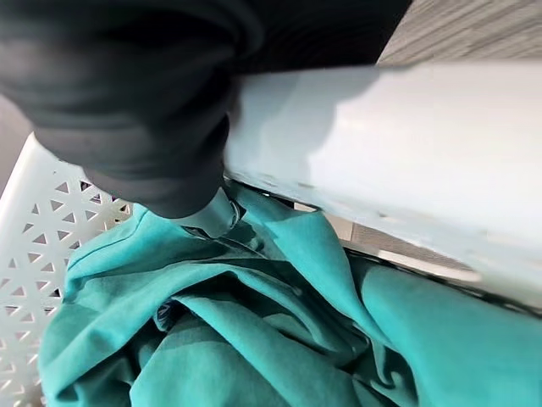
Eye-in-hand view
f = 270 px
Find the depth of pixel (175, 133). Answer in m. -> 0.060 m
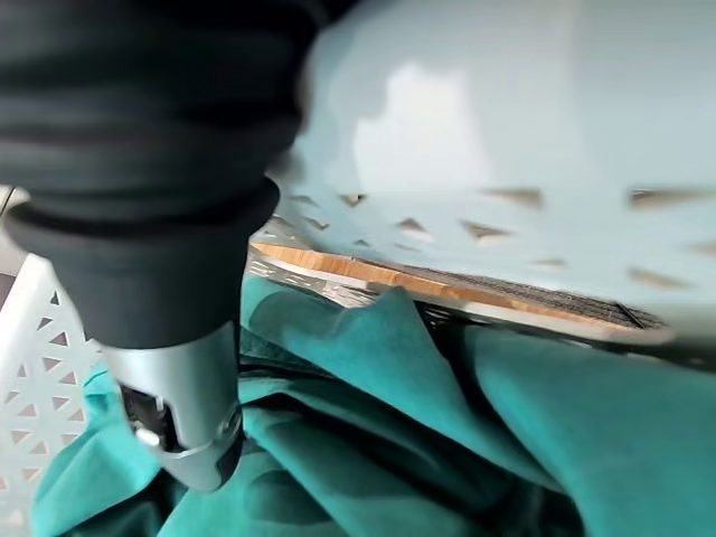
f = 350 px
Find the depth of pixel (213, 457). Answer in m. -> 0.081 m
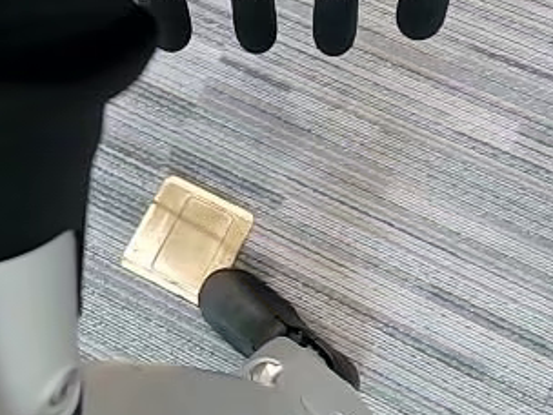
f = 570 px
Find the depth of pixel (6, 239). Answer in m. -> 0.067 m
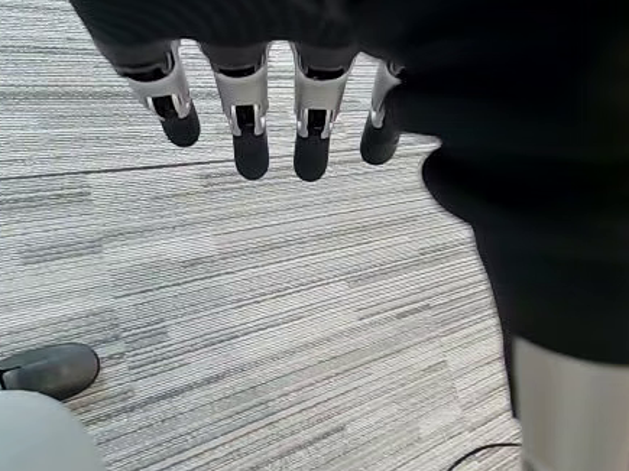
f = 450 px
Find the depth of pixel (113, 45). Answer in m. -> 0.091 m
